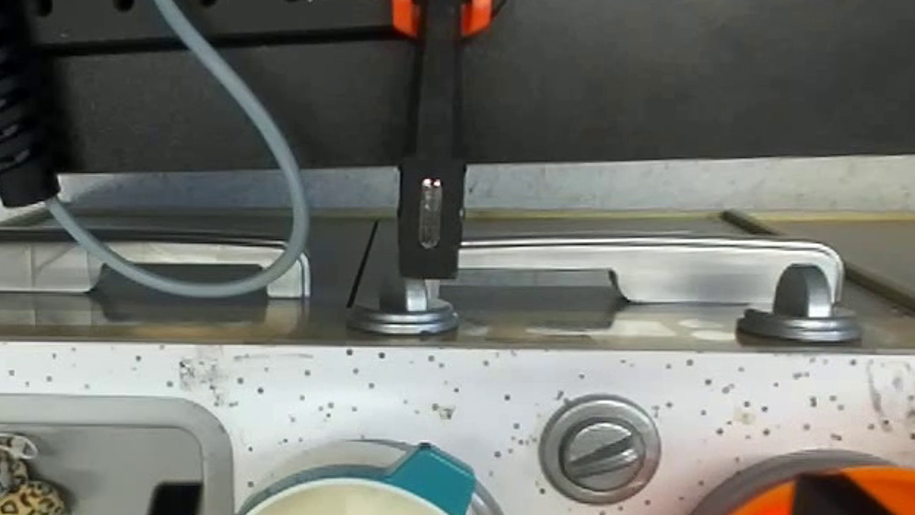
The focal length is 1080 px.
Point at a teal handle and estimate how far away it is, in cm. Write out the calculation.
Location: (430, 474)
Edge pixels: (401, 460), (471, 498)
Span in pixels = sqrt((471 - 401)^2 + (498 - 460)^2) = 80 px
Physical span ≈ 3.4 cm
Distance from the camera = focal length * physical span / span in pixels = 1080 * 3.4 / 80 = 45.9 cm
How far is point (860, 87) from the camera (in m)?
0.31
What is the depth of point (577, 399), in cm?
49.1
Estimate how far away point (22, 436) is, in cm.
62.0
